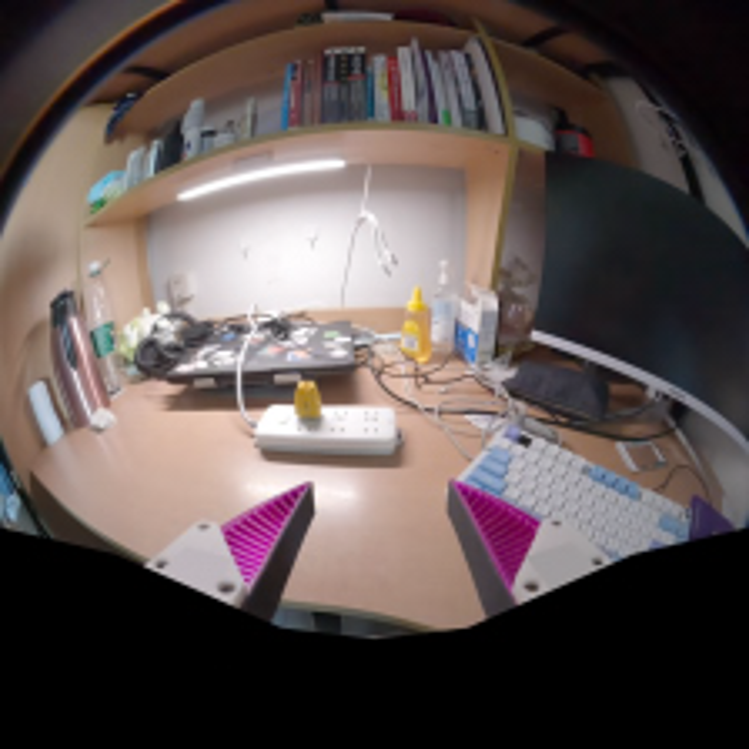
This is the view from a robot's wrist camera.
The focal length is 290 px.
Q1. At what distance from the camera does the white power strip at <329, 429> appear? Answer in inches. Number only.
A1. 13.9

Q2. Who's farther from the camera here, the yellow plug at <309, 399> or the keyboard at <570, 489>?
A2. yellow plug

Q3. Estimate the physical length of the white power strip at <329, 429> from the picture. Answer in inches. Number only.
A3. 6.9

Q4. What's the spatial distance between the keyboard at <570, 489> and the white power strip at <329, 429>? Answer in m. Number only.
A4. 0.287

